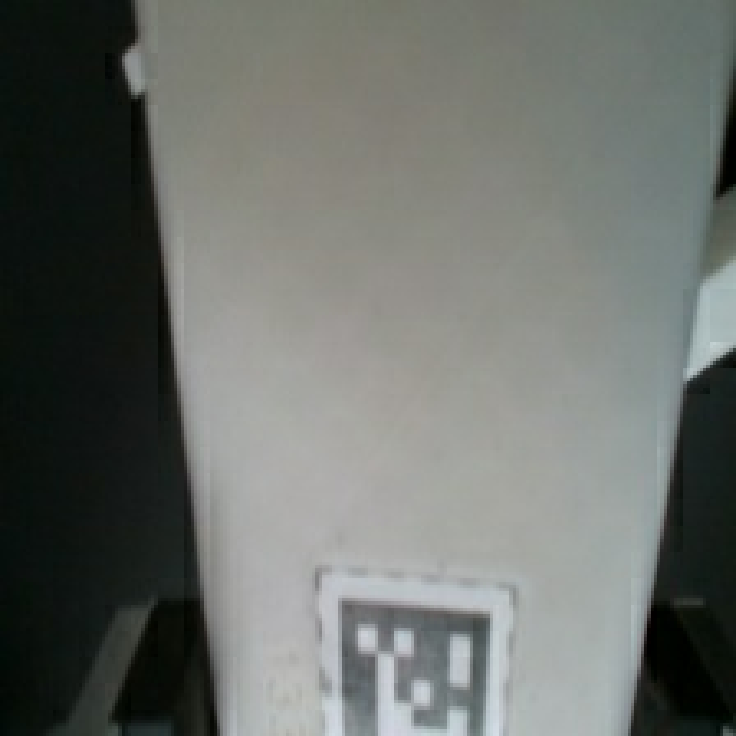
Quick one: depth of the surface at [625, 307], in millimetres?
51
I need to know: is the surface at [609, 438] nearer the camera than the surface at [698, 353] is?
Yes.
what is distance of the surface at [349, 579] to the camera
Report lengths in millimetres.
61
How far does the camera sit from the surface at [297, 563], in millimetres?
61
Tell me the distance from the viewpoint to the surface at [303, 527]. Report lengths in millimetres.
60
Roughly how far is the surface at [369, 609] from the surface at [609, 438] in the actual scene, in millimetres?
29
